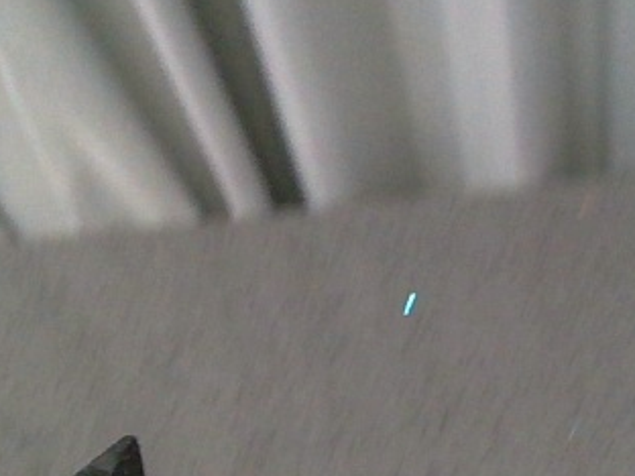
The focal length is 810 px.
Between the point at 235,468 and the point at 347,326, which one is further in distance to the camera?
the point at 347,326

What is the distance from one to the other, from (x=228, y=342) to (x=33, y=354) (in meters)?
0.137

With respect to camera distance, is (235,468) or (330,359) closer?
(235,468)

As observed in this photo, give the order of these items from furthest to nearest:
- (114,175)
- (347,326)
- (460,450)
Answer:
(114,175)
(347,326)
(460,450)

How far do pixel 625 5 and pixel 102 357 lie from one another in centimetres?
40.1

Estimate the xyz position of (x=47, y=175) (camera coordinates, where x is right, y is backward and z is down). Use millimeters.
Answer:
(-195, -612, -44)

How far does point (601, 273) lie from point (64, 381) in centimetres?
33.7

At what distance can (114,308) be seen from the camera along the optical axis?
557 millimetres

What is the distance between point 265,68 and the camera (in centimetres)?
55.7

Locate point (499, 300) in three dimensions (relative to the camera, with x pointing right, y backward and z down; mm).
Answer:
(108, -473, 37)

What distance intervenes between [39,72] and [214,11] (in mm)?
118

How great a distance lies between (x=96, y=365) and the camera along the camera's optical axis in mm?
520

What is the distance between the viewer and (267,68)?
53.5 centimetres

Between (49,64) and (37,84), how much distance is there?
19mm

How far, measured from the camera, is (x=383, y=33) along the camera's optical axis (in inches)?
21.65

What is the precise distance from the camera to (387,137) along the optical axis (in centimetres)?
59.2

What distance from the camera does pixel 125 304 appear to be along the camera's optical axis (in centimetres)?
55.6

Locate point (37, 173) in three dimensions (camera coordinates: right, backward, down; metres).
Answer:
(-0.203, -0.614, -0.046)

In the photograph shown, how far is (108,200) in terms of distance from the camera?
612mm

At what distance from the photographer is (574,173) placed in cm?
58.7

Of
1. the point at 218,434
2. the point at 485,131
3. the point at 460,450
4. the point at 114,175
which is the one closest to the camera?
the point at 460,450

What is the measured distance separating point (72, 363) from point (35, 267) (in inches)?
4.53

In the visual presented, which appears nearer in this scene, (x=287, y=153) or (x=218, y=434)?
(x=218, y=434)
